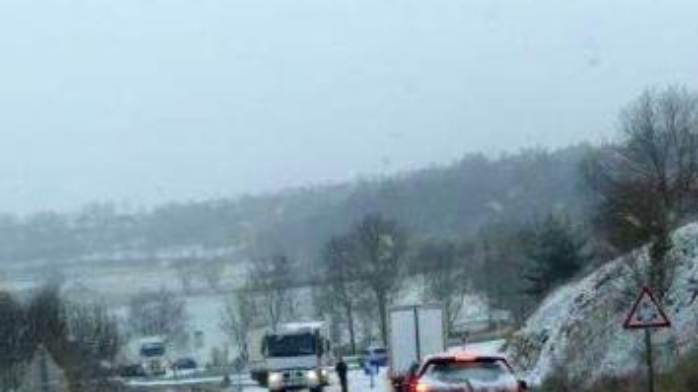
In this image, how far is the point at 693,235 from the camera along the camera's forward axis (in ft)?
158

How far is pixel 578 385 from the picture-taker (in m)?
42.1

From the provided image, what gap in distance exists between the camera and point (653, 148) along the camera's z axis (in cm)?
7470

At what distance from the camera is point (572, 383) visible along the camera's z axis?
43.5 meters

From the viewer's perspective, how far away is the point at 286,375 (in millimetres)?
47909

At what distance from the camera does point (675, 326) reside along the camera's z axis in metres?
42.5

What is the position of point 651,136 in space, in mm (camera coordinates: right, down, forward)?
(19849, -3909, 76914)

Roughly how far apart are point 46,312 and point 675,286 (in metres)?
48.4

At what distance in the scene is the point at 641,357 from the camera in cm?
4249

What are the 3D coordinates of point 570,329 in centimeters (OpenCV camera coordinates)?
(1065, 643, 5618)

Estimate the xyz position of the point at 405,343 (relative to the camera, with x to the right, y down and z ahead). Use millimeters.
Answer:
(2044, 5361, 42876)

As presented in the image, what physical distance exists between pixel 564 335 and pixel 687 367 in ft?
87.2

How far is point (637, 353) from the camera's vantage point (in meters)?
44.2

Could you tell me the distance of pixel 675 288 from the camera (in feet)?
149
